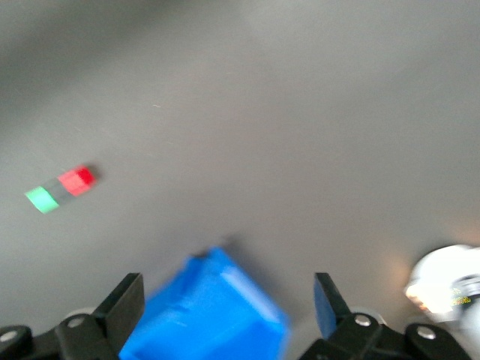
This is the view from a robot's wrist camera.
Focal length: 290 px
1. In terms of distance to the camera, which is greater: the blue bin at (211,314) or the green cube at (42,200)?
The blue bin is further.
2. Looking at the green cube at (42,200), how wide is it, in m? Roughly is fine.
About 0.05 meters.
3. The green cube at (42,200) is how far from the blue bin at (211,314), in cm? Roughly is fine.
~43 centimeters
